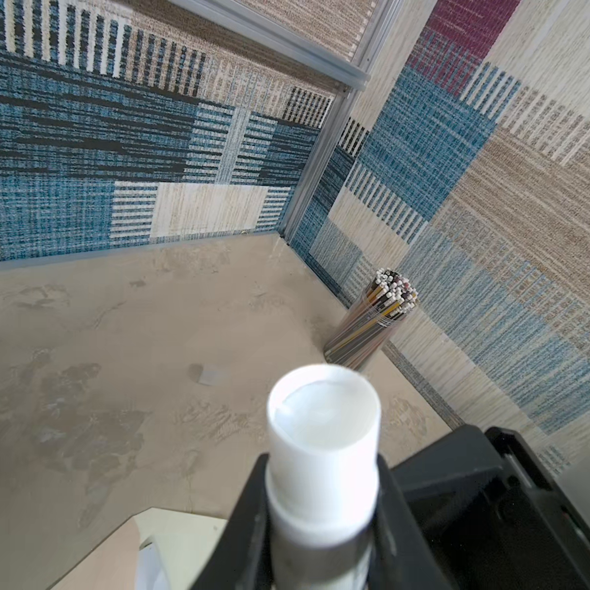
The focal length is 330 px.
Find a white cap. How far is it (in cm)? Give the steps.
Position in the image: (322, 484)
Edge pixels: (270, 454), (376, 457)
Size in pixels = √((376 - 270)² + (457 - 454)²) = 106 px
Physical size ≈ 2.1 cm
Distance = focal length × physical size / size in pixels = 330 × 2.1 / 106 = 6.5 cm
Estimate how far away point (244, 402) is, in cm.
47.6
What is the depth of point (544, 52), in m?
0.498
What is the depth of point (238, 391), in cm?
48.4
